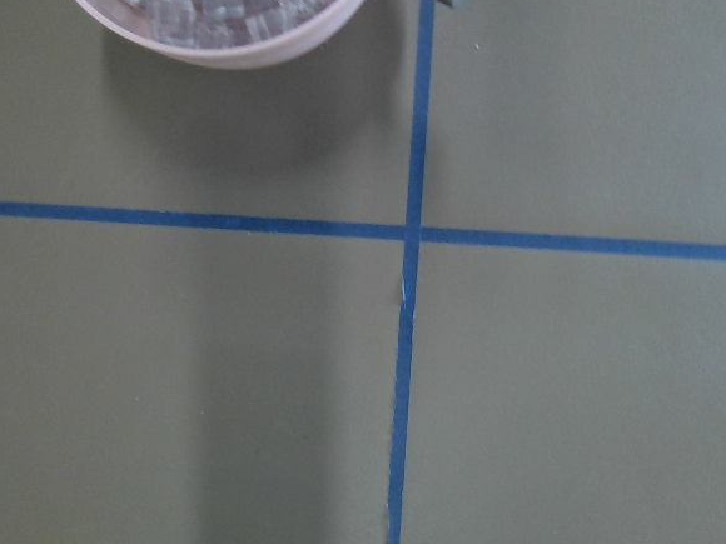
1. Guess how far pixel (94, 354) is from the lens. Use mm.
394
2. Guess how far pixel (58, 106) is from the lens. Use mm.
396
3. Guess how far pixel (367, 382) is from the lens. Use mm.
384
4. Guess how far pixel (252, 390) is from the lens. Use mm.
388
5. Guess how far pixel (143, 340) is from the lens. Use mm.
392
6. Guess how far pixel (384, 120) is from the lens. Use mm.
383
